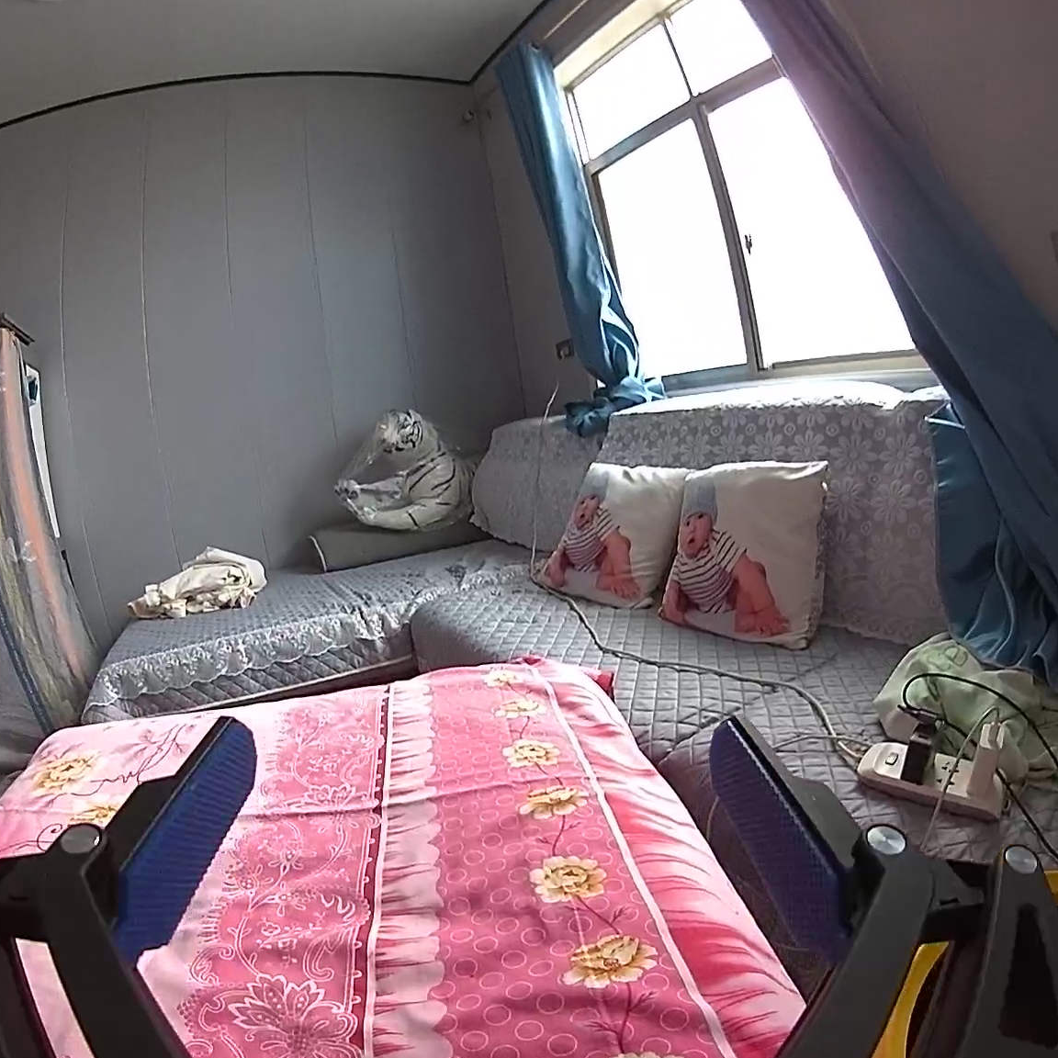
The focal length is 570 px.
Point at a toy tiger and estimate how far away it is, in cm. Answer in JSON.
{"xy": [422, 487], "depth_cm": 235.3}
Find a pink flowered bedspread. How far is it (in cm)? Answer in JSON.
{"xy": [457, 913], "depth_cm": 32.7}
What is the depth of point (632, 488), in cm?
143.3
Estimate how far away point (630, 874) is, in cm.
33.3
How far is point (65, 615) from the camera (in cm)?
162.5
